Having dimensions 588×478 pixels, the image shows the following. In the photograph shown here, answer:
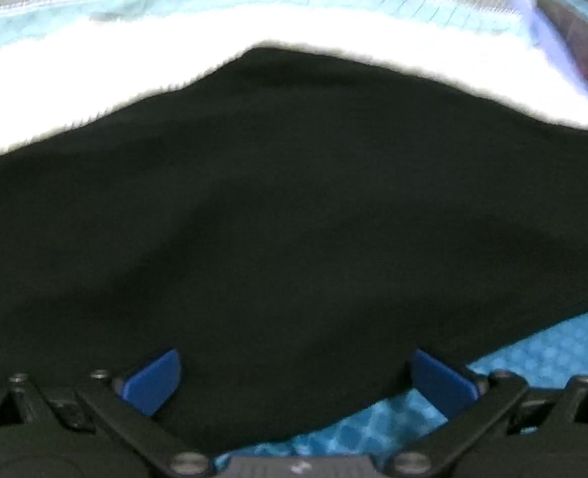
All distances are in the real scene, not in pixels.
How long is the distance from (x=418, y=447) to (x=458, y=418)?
15mm

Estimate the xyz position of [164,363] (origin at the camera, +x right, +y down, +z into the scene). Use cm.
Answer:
(-4.3, 4.0, 11.3)

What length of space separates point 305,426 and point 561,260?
0.192 meters

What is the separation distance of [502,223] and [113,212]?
0.218 meters

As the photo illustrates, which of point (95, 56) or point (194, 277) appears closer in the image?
point (194, 277)

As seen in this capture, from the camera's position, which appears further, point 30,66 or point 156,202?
point 30,66

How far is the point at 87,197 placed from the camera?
17.4 centimetres

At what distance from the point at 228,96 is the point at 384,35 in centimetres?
28.2

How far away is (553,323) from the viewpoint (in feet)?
0.578

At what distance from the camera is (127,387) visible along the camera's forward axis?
0.091 metres

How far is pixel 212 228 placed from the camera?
0.575 feet

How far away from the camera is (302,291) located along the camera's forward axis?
0.162 metres

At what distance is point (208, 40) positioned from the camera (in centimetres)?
34.2

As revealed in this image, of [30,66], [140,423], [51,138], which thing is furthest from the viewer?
[30,66]

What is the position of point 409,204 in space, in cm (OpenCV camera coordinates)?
(6.3, -1.9, 19.8)

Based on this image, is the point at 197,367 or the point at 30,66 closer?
the point at 197,367

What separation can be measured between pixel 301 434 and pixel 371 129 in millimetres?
185

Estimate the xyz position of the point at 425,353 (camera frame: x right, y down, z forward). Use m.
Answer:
(0.046, 0.040, 0.121)

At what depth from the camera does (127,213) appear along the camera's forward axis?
172mm

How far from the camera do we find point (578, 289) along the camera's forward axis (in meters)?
0.189

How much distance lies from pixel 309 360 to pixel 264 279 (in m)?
0.040

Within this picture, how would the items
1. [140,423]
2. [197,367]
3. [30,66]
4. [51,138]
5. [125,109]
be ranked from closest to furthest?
[140,423]
[197,367]
[51,138]
[125,109]
[30,66]

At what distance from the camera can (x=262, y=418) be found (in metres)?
0.125
